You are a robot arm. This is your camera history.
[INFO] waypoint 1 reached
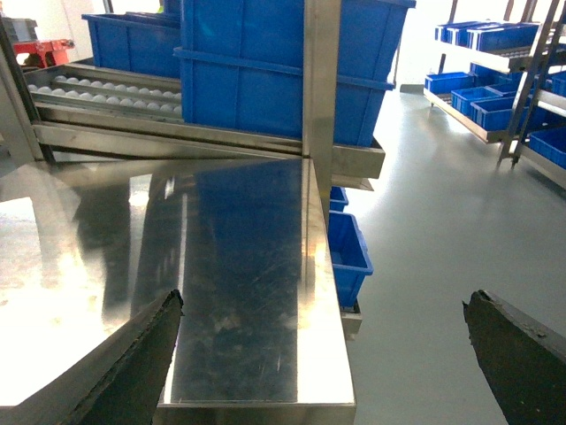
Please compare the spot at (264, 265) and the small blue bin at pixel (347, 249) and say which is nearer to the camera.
spot at (264, 265)
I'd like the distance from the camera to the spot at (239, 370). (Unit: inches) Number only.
12.2
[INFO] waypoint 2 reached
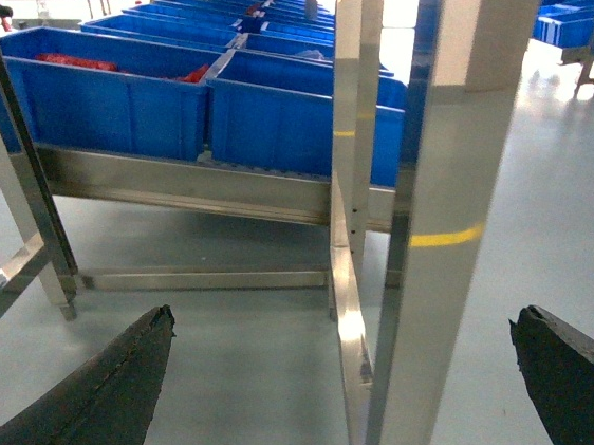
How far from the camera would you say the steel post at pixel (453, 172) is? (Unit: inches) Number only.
7.3
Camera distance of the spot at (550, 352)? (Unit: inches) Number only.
3.3
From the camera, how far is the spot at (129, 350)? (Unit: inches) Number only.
3.2
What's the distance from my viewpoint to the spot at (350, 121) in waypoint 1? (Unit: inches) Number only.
32.0
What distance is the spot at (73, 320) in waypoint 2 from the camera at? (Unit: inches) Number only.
35.9
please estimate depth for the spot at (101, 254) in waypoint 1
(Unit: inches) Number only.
18.0
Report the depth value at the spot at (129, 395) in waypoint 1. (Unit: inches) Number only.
2.9
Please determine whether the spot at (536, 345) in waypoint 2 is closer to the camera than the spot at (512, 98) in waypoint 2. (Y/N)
Y
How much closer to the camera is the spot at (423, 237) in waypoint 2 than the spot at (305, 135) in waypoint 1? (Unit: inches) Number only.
21.2
